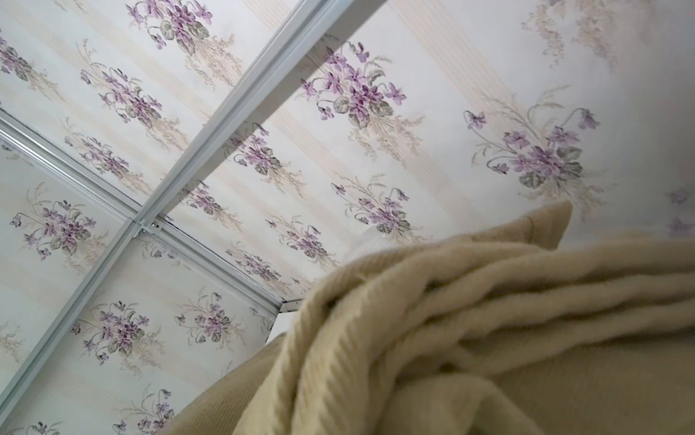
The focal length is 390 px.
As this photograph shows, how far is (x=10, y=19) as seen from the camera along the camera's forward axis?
0.54m

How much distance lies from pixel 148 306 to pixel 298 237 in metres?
0.40

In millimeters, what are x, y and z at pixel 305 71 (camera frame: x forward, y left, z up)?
(441, 50, 157)

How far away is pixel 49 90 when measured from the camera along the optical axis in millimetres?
644

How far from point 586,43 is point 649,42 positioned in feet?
0.13

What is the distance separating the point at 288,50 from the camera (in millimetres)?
371

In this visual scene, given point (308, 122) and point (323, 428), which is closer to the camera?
point (323, 428)

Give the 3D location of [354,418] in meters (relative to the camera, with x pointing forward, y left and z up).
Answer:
(0.070, -0.001, -0.032)

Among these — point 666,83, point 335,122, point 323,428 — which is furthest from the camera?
point 335,122

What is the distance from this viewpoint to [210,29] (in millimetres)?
443

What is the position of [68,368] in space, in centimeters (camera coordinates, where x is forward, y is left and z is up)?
(75.7, 54.8, -27.4)

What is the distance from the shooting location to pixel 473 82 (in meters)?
0.38

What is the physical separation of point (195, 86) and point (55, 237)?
50.9cm

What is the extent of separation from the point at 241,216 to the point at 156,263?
0.29 m

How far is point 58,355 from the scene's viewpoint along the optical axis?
750 millimetres

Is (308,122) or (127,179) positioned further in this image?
(127,179)

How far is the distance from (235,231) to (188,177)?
217 millimetres

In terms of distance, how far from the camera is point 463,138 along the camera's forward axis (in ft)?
1.44

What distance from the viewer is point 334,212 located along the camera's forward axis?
636mm

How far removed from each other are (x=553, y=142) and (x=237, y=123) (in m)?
0.35

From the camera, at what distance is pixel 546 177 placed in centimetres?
43.6

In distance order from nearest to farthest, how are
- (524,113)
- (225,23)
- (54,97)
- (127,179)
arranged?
1. (524,113)
2. (225,23)
3. (54,97)
4. (127,179)

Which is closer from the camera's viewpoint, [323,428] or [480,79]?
[323,428]
